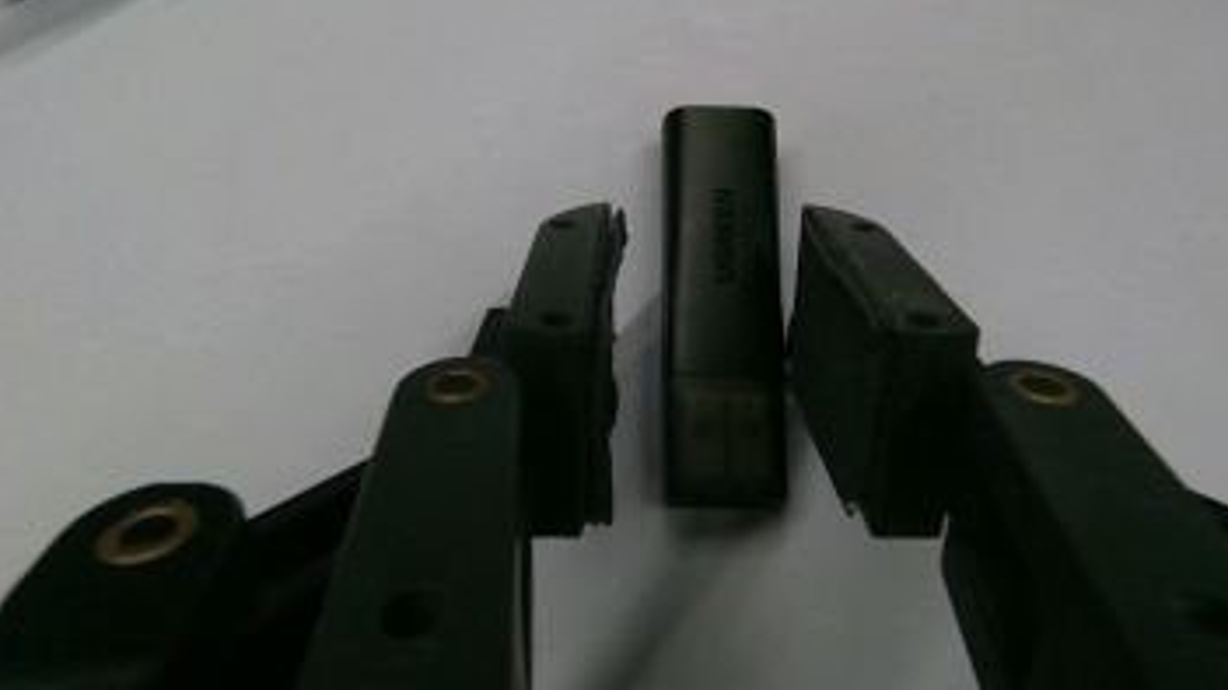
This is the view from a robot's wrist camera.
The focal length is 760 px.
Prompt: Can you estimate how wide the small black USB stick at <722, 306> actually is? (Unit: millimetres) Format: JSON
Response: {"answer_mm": 16}

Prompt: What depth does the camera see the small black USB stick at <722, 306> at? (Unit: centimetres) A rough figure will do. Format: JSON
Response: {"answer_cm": 10}

